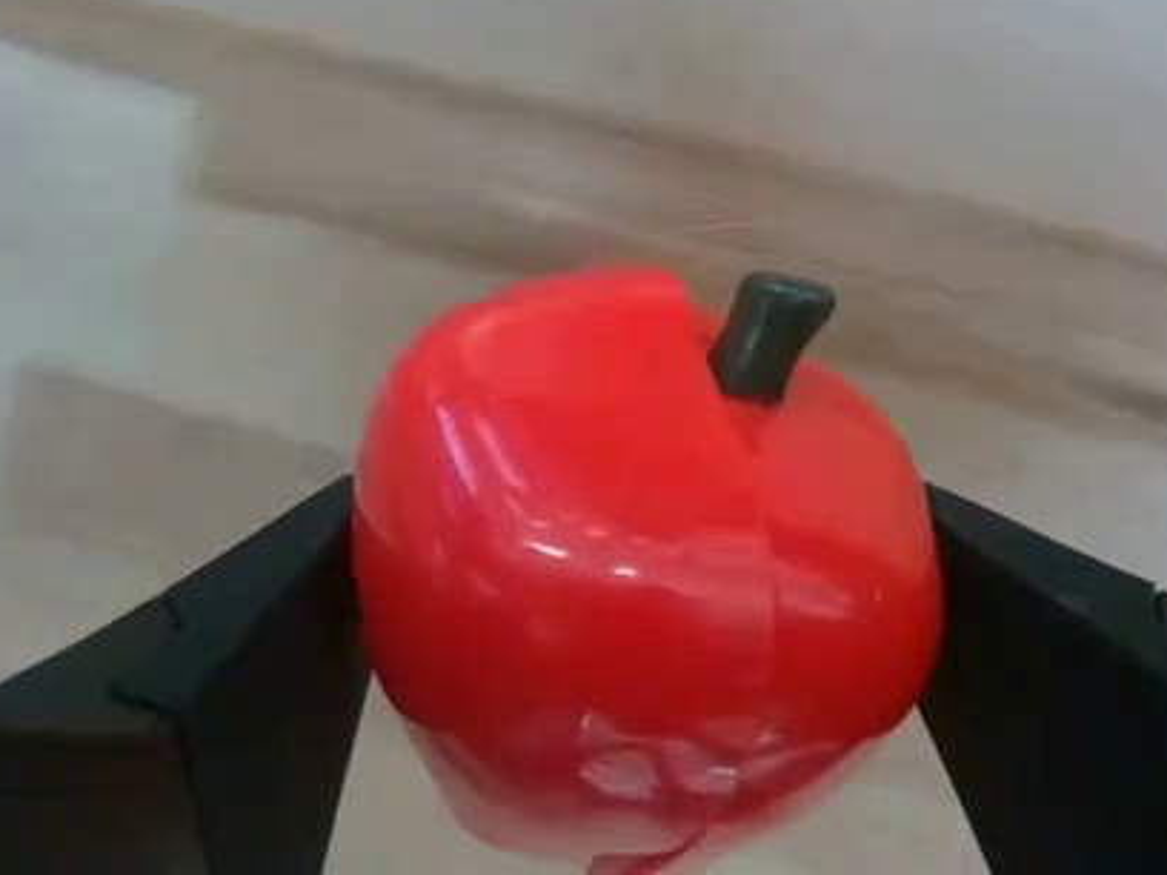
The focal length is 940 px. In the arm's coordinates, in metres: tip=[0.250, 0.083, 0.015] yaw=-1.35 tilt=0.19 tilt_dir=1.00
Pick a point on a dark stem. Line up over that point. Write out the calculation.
Dark stem: at (765, 335)
Going straight down, the gripper lands at: (653, 515)
Offset right in the image ≈ 0.010 m
Offset up in the image ≈ 0.025 m
Image right, in the arm's axes = (cos(yaw), sin(yaw)) = (cos(-1.35), sin(-1.35)) = (0.219, -0.976)
Image up, in the arm's axes = (-sin(yaw), cos(yaw)) = (0.976, 0.219)
Move = offset right * image right + offset up * image up = 0.010 * (0.219, -0.976) + 0.025 * (0.976, 0.219) = (0.027, -0.004) m
New position = tip + move = (0.250, 0.083) + (0.027, -0.004) = (0.277, 0.079) m
Length of the move = sqrt(0.027^2 + (-0.004)^2) = 0.027 m
Lined up before the move (within 0.02 m)? 0.027 >= 0.02, so no
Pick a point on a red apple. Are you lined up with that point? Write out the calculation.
Red apple: at (639, 559)
Going straight down, the gripper lands at: (653, 515)
Offset right in the image ≈ 0.000 m
Offset up in the image ≈ 0.010 m (measured in the arm's xy plane; from this camera angle, the point appears below the landing spot)
Image right, in the arm's axes = (cos(yaw), sin(yaw)) = (cos(-1.35), sin(-1.35)) = (0.219, -0.976)
Image up, in the arm's axes = (-sin(yaw), cos(yaw)) = (0.976, 0.219)
Move = offset right * image right + offset up * image up = 0.000 * (0.219, -0.976) + 0.010 * (0.976, 0.219) = (0.010, 0.002) m
New position = tip + move = (0.250, 0.083) + (0.010, 0.002) = (0.260, 0.085) m
Length of the move = sqrt(0.010^2 + 0.002^2) = 0.010 m
Lined up (within 0.02 m)? 0.010 < 0.02, so yes
